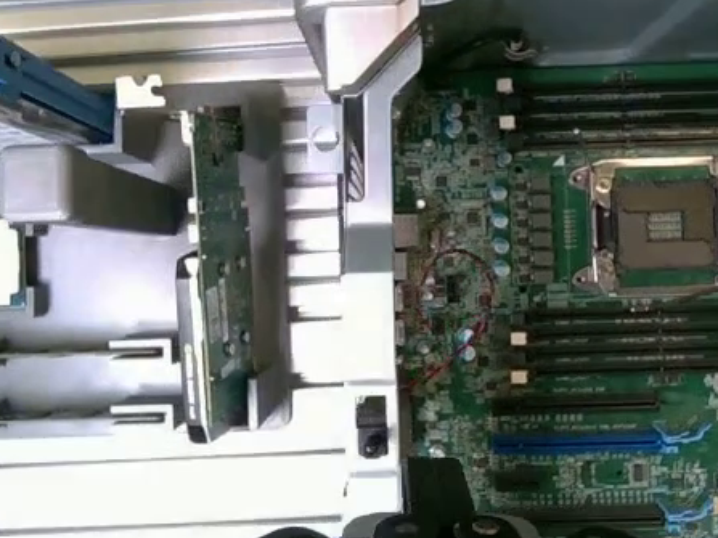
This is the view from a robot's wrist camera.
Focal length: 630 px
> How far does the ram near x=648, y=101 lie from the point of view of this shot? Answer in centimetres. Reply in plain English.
34.3 centimetres or so.
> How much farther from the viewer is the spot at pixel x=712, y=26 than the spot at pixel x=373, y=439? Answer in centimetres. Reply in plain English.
The spot at pixel x=712, y=26 is 8.6 centimetres farther back.
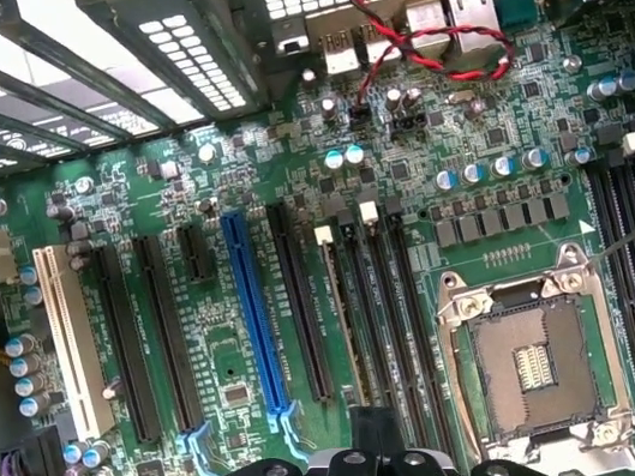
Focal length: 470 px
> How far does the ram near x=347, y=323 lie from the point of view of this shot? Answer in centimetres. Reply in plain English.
21.4 centimetres or so.
